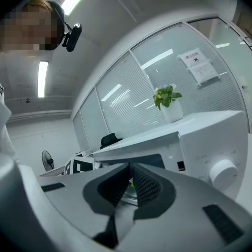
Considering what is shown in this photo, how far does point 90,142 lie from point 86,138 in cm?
30.6

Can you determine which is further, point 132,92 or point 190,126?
point 132,92

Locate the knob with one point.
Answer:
(223, 172)

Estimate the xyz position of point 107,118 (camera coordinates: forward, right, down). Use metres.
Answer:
(1.429, -0.360, -0.157)

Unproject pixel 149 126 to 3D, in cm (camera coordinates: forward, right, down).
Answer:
(96.7, 32.2, 1.0)

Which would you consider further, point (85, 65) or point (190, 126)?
point (85, 65)

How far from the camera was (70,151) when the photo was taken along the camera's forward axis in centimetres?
241.8

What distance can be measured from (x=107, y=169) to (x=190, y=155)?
105 millimetres

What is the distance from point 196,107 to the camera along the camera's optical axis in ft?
1.992

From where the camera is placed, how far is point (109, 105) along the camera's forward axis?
4.427 feet

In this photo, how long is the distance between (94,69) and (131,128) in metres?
1.689

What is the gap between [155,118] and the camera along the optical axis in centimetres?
90.4

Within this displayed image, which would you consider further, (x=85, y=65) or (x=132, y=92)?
(x=85, y=65)

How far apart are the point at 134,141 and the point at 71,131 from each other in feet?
11.050

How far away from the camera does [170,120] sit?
9.33 inches

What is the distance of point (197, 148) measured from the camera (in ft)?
0.210

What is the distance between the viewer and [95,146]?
1.893m

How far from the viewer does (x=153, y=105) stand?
896 millimetres
